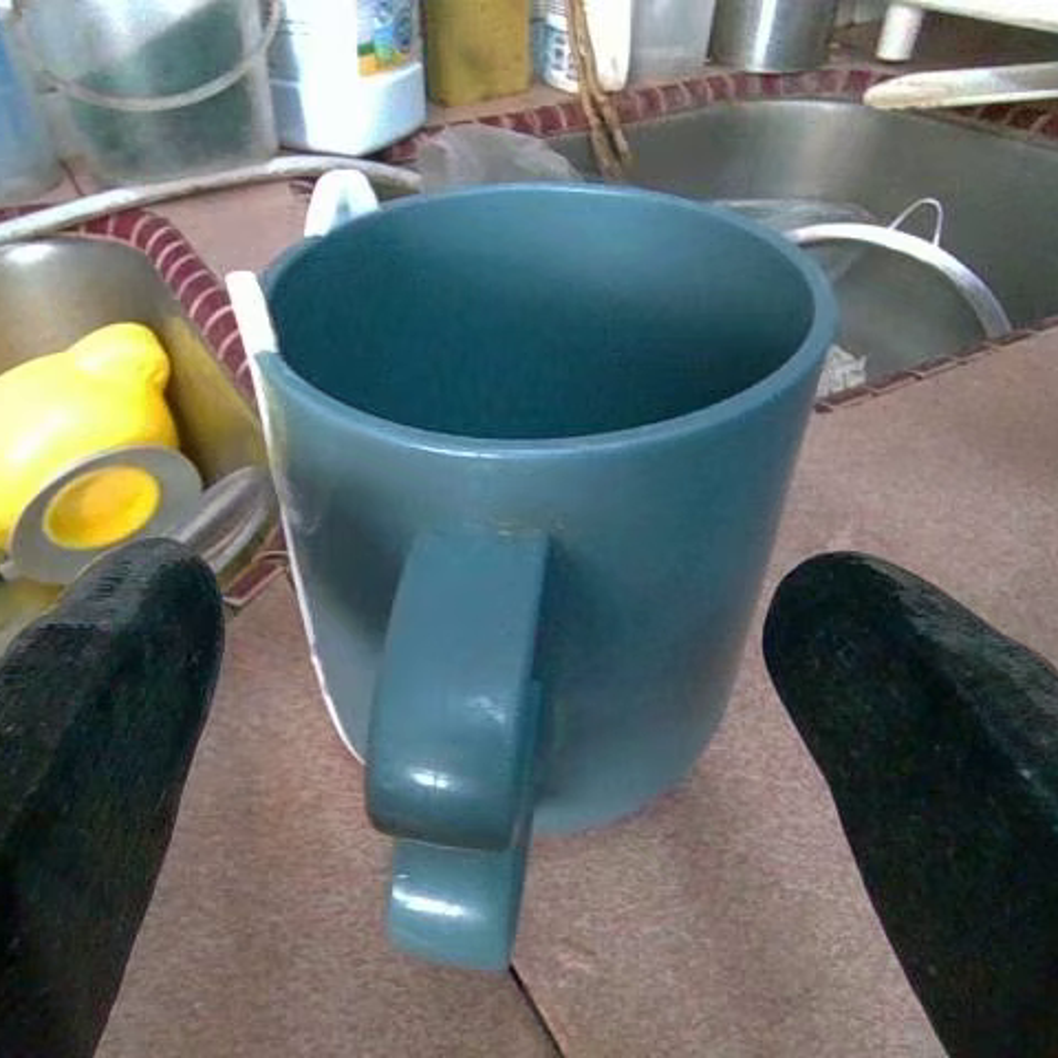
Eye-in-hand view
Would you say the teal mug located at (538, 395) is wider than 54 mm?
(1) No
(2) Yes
2
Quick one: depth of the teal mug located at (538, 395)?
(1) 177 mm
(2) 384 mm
1
